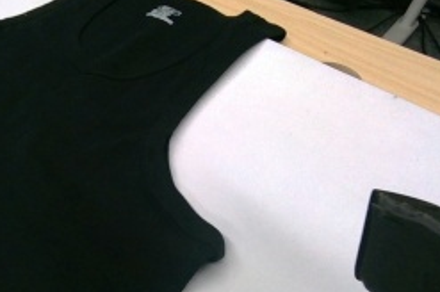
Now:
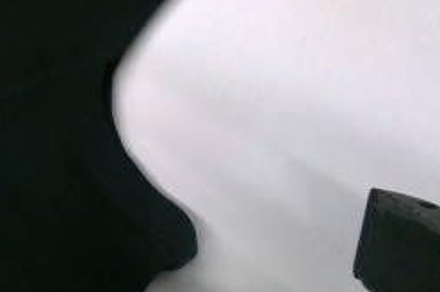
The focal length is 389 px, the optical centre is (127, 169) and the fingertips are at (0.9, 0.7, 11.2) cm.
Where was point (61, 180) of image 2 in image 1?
[137, 205]
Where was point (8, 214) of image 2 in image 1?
[101, 224]
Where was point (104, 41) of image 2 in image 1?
[162, 119]
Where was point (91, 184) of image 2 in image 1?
[158, 209]
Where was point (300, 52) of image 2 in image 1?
[287, 142]
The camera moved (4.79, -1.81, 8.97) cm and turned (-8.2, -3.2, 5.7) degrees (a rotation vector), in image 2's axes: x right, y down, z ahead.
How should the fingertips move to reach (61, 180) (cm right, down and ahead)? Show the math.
Match in image 1: (137, 205)
Lens distortion: small
Without the rotation = (137, 205) rotated by (8.2, 3.2, -5.7) degrees = (159, 147)
Parallax in x = 159 - 61 = 98 px
Pixels from centre = 159 - 127 = 32 px
Depth = (focal length * move right - pixels from centre * move ahead) / parallax = (389 * 4.79 - 32 * 8.97) / 98 = (1863.31 - 287.04) / 98 = 1576.27 / 98 = 16.1 cm
Right of the camera = (x - centre x) * depth / focal length = (61 - 127) * 16.1 / 389 = -2.7 cm
Down from the camera = (y - centre y) * depth / focal length = (180 - 169) * 16.1 / 389 = 0.5 cm
Offset = (right, down, depth) - fingertips = (-2.7, 0.5, 16.1) - (0.9, 0.7, 11.2) = (-3.6, -0.2, 4.9) cm
If I closed now, would that point be between the fingertips? no
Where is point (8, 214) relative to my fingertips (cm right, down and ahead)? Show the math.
Match in image 1: (101, 224)
Lens distortion: small
Without the rotation = (101, 224) rotated by (8.2, 3.2, -5.7) degrees = (126, 169)
Parallax in x = 126 - 8 = 118 px
Pixels from centre = 126 - 127 = -1 px
Depth = (focal length * move right - pixels from centre * move ahead) / parallax = (389 * 4.79 - (-1) * 8.97) / 118 = (1863.31 - (-8.97)) / 118 = 1872.28 / 118 = 15.9 cm
Right of the camera = (x - centre x) * depth / focal length = (8 - 127) * 15.9 / 389 = -4.9 cm
Down from the camera = (y - centre y) * depth / focal length = (214 - 169) * 15.9 / 389 = 1.8 cm
Offset = (right, down, depth) - fingertips = (-4.9, 1.8, 15.9) - (0.9, 0.7, 11.2) = (-5.8, 1.1, 4.7) cm
If I closed now, would that point be between the fingertips? no
